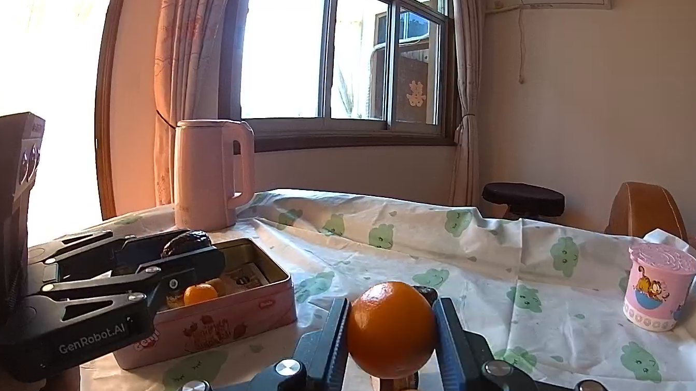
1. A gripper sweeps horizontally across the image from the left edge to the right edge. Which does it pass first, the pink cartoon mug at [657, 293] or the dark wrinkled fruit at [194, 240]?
the dark wrinkled fruit
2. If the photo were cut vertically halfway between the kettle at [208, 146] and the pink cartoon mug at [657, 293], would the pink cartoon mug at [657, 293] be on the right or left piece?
right
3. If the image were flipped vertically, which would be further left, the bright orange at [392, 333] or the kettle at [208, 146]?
the kettle
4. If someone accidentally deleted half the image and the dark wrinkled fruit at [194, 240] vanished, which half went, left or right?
left
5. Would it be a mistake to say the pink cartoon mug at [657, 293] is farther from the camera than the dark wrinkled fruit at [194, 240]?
no
